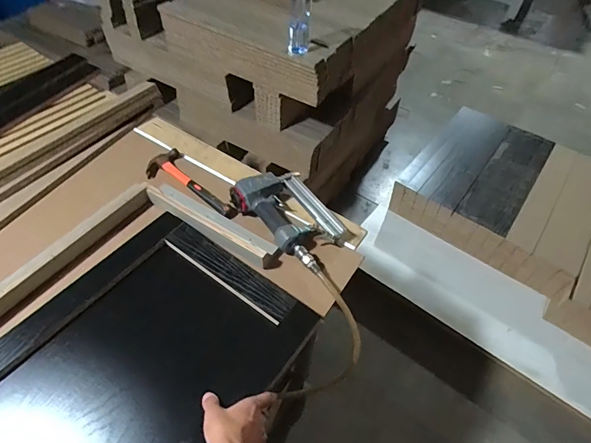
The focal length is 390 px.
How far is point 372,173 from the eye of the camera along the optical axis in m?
2.17

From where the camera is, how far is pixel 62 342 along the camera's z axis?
0.66m

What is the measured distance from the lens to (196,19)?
1410 millimetres

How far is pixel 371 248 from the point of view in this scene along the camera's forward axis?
5.135 ft

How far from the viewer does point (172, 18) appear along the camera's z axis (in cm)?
144.0

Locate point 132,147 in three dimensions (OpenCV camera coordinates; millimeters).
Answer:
(-440, -199, 1042)

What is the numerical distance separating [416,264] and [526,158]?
2.652 ft

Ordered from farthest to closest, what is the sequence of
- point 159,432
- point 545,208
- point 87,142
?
1. point 545,208
2. point 87,142
3. point 159,432

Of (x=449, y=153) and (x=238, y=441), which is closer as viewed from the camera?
(x=238, y=441)

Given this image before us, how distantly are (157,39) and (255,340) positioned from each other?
133.5cm

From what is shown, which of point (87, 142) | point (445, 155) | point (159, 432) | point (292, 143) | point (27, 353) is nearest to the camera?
point (159, 432)

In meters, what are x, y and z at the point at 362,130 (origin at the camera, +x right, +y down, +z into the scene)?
(0.323, -0.439, 1.854)

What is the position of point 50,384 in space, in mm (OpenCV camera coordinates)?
(-391, 260, 616)

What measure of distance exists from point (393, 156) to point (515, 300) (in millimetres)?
1093

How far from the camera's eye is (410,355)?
143.1cm

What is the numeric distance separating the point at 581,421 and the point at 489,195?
877mm

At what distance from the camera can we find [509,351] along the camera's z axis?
4.707 ft

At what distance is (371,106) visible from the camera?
1816 millimetres

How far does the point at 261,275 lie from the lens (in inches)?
29.63

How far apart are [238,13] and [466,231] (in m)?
1.25

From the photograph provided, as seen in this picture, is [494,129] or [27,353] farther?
[494,129]

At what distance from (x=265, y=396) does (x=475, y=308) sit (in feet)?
3.90

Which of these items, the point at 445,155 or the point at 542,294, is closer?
the point at 542,294
